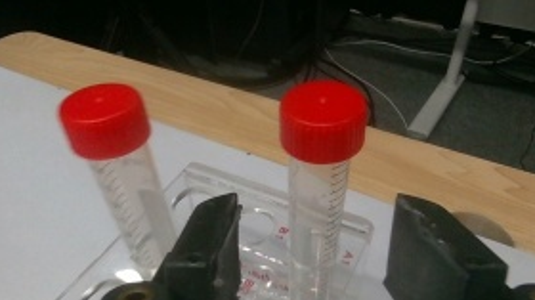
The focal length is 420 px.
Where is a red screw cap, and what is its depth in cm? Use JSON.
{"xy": [102, 111], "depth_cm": 9.9}
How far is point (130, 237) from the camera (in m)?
0.128
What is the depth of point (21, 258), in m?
0.231
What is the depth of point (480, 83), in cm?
154.1
